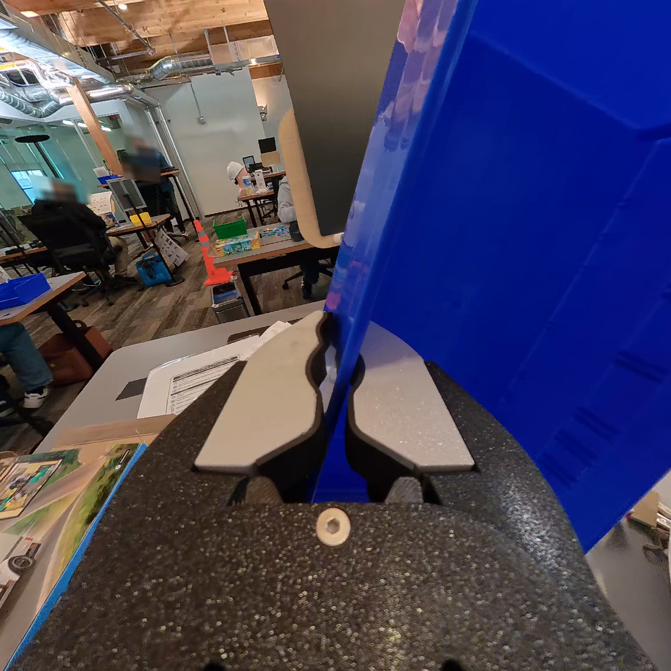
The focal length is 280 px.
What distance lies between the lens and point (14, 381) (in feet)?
7.214

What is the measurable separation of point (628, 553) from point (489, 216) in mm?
296

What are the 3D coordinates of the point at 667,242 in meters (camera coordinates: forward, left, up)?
(0.169, -0.199, 0.056)

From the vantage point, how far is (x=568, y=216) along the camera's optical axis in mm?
187

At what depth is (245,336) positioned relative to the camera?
0.601 m

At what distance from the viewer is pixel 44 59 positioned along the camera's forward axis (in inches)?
138.28

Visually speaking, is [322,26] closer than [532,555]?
No

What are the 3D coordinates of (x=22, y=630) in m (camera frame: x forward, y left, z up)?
(0.192, 0.213, -0.202)

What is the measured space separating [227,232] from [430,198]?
2002 mm

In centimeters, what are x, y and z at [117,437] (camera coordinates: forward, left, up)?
(40.8, 31.6, -14.8)

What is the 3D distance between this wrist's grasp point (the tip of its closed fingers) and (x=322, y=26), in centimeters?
64.8

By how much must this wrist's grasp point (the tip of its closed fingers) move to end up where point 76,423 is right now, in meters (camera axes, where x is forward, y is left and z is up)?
(0.317, 0.423, -0.154)

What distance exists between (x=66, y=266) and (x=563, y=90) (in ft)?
14.729

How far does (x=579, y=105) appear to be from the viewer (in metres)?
0.160

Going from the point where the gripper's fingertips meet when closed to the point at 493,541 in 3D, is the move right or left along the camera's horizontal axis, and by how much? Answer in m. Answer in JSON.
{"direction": "right", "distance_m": 0.028}

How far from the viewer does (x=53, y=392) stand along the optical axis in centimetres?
205.9

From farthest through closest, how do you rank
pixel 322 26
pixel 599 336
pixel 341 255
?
pixel 322 26 → pixel 599 336 → pixel 341 255

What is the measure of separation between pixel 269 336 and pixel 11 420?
2337 millimetres

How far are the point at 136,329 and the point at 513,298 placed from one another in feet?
10.501

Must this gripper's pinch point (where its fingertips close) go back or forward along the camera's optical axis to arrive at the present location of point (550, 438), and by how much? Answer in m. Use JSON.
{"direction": "forward", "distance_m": 0.074}

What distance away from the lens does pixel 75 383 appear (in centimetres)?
212.2

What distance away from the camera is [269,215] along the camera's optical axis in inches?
193.02

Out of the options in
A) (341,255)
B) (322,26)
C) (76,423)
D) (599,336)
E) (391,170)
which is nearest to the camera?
(391,170)

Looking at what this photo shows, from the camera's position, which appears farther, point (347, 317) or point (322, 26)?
point (322, 26)

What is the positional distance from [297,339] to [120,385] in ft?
1.914

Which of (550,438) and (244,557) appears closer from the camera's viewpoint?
(244,557)

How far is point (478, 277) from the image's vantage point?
194mm
